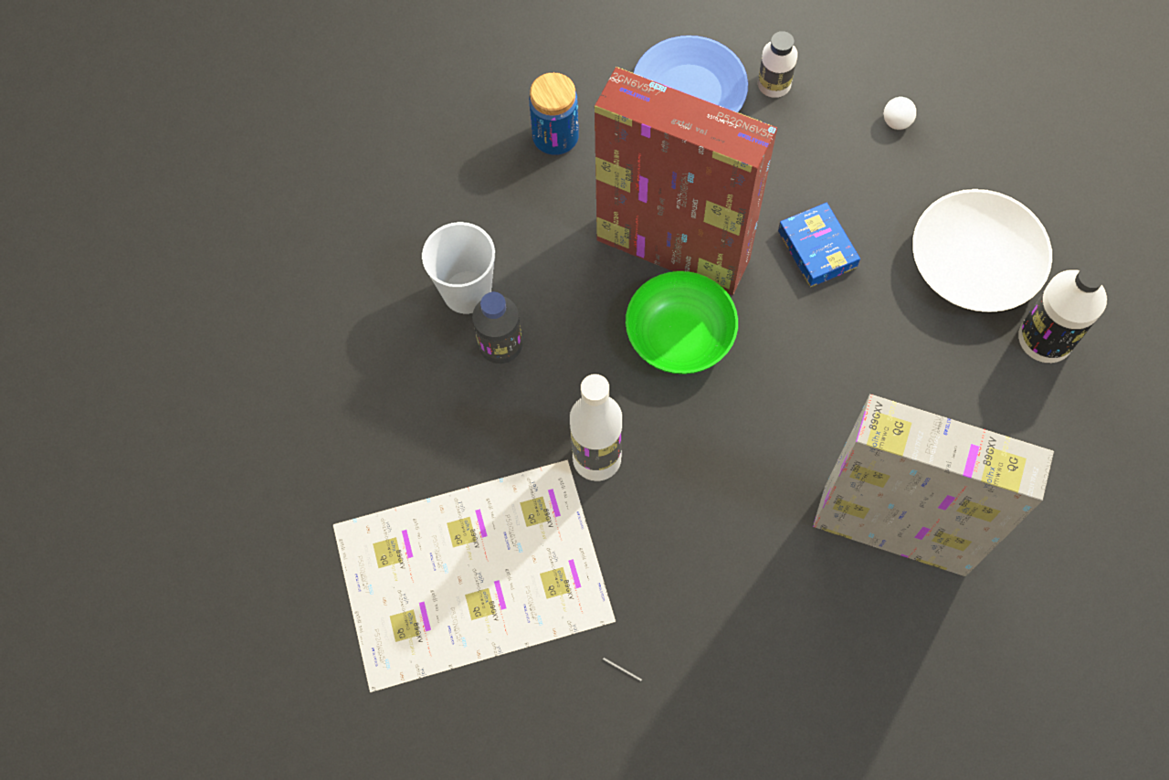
Q: Please report the distance between the lens and the bowl seen at (982, 250).
A) 2.89m B) 1.73m
A: B
Q: At what distance from the camera does the bottle seen at (595, 430) appear?
A) 1.48m B) 2.64m
A: A
Q: So how far is the bottle seen at (595, 430) from the box seen at (679, 178)?
A) 0.18m B) 0.52m C) 0.11m D) 0.31m
A: D
Q: Let me know whether the box seen at (679, 178) is farther from the camera than 0.87m.
A) No B) Yes
A: B
Q: The bowl seen at (982, 250) is how far from the spot at (595, 530)?
A) 1.27m B) 0.63m
A: B
